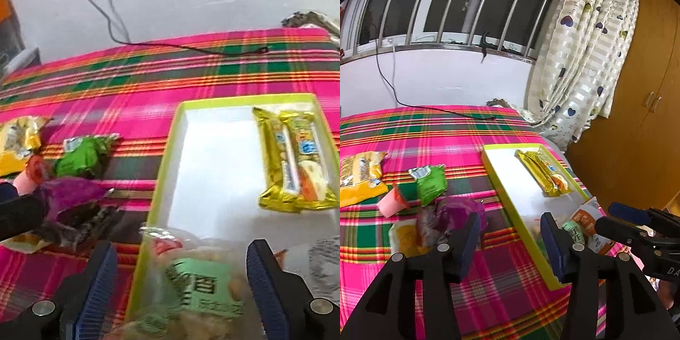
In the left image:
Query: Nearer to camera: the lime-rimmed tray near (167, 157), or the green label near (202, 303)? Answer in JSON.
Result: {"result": "green label"}
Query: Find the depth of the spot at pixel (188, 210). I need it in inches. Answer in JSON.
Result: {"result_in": 10.7}
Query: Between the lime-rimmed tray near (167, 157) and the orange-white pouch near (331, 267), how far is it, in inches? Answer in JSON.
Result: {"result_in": 7.1}
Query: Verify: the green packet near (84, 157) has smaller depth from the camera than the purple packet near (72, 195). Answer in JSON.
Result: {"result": false}
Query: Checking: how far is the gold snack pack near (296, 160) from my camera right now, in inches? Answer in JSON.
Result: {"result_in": 10.0}
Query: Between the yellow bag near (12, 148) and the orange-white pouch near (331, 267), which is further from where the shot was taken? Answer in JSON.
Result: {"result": "yellow bag"}
